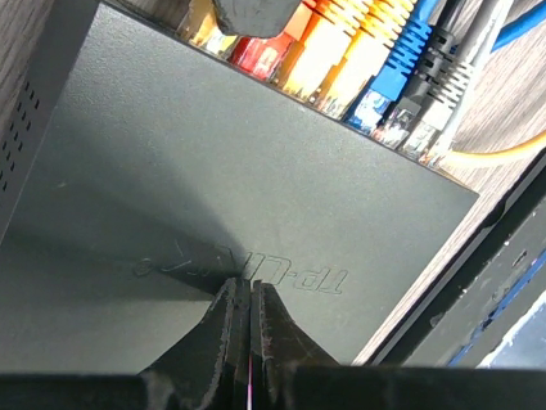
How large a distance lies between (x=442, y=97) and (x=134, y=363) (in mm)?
119

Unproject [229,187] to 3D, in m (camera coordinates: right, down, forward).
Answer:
(-0.011, -0.004, 0.125)

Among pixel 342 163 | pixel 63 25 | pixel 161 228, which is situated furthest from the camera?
pixel 342 163

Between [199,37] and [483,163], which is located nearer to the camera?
[199,37]

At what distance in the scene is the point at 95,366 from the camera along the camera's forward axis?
13.3 cm

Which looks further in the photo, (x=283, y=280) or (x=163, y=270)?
(x=283, y=280)

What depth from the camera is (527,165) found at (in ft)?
0.860

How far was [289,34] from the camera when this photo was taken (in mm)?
120

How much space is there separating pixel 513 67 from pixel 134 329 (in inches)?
7.05

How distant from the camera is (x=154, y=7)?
0.390ft

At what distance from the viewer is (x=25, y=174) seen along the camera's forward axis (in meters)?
0.099

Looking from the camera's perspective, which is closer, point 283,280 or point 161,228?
point 161,228

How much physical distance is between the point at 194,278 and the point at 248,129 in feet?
0.143

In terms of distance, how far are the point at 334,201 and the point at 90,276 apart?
0.234 feet

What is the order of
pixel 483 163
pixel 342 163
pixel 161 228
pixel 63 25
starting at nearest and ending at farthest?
1. pixel 63 25
2. pixel 161 228
3. pixel 342 163
4. pixel 483 163

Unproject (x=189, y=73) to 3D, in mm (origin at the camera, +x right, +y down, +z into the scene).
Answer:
(-17, -27, 104)

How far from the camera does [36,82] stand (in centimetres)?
10.4

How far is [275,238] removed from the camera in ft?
0.470

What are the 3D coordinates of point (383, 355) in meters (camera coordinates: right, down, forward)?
(0.067, 0.092, 0.306)

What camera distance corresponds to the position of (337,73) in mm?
132

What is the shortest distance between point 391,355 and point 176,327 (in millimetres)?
203

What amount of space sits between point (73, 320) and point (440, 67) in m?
0.123

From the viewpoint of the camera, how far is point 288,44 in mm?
123
